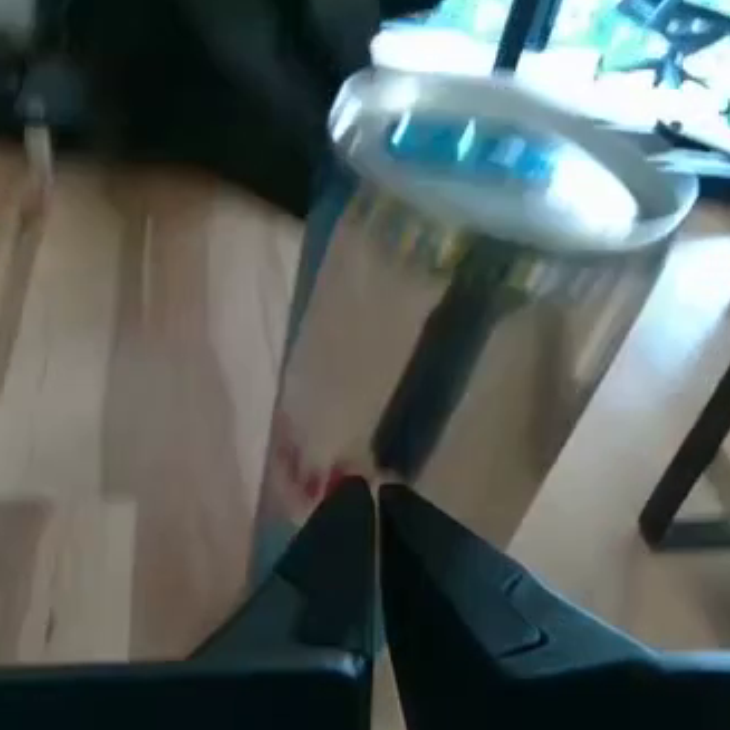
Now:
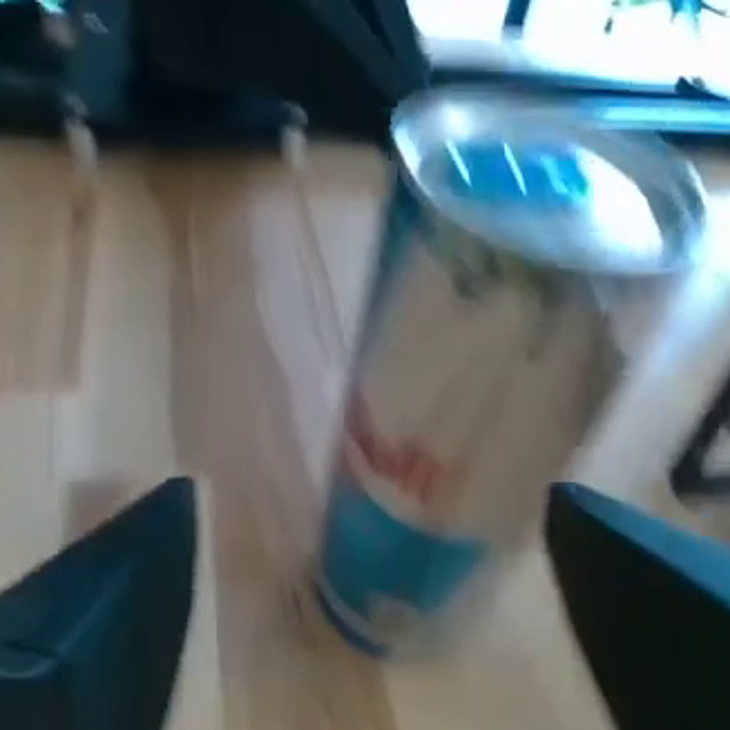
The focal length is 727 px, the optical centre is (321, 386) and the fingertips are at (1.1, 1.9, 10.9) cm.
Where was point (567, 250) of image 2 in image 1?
[510, 221]
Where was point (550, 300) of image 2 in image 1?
[490, 279]
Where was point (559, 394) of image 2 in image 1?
[508, 400]
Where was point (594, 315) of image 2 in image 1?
[546, 305]
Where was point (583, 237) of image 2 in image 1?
[533, 212]
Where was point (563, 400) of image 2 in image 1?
[514, 409]
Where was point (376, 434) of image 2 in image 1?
[300, 451]
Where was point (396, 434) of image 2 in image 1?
[320, 449]
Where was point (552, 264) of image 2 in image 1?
[489, 233]
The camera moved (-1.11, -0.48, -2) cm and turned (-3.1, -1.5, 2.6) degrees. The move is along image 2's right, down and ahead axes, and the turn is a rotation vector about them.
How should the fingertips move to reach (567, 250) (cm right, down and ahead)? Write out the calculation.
Match in image 1: (510, 221)
Lens distortion: small
Corrected for the turn = (510, 221) rotated by (3.1, 1.5, -2.6) degrees = (525, 169)
Disparity in y = 169 - 250 = -81 px
Pixels from centre = 169 - 386 = -217 px
Depth = (focal length · move down - pixels from centre · move ahead) / disparity = (727 · (-0.48) - (-217) · (-2)) / (-81) = (-348.96 - 434) / (-81) = -782.96 / (-81) = 9.7 cm
Right of the camera = (x - centre x) · depth / focal length = (567 - 321) · 9.7 / 727 = 3.3 cm
Down from the camera = (y - centre y) · depth / focal length = (250 - 386) · 9.7 / 727 = -1.8 cm
Offset = (right, down, depth) - fingertips = (3.3, -1.8, 9.7) - (1.1, 1.9, 10.9) = (2.2, -3.7, -1.2) cm
Between the fingers? no
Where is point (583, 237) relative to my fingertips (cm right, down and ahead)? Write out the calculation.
Match in image 1: (533, 212)
Lens distortion: small
Corrected for the turn = (533, 212) rotated by (3.1, 1.5, -2.6) degrees = (548, 158)
Disparity in y = 158 - 237 = -79 px
Pixels from centre = 158 - 386 = -228 px
Depth = (focal length · move down - pixels from centre · move ahead) / disparity = (727 · (-0.48) - (-228) · (-2)) / (-79) = (-348.96 - 456) / (-79) = -804.96 / (-79) = 10.2 cm
Right of the camera = (x - centre x) · depth / focal length = (583 - 321) · 10.2 / 727 = 3.7 cm
Down from the camera = (y - centre y) · depth / focal length = (237 - 386) · 10.2 / 727 = -2.1 cm
Offset = (right, down, depth) - fingertips = (3.7, -2.1, 10.2) - (1.1, 1.9, 10.9) = (2.6, -4.0, -0.7) cm
Between the fingers? no
